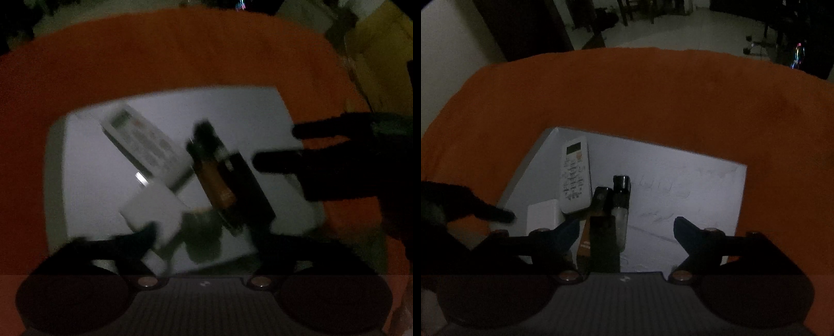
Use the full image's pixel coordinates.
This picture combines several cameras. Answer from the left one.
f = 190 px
[request] Tell me: pixel <210, 53> or the box at <245, 116>, which is nearer the camera? Answer in a sentence.
[reply] The nearer one is the box at <245, 116>.
[request] Determine whether pixel <129, 210> or pixel <271, 283> is closer to the camera. Answer in a sentence.
[reply] Pixel <271, 283> is nearer.
[request] If I'm looking through this camera, how far away is pixel <46, 214>? (Unit: centimetres) Answer in a sentence.
[reply] Pixel <46, 214> sits about 19.5 cm away.
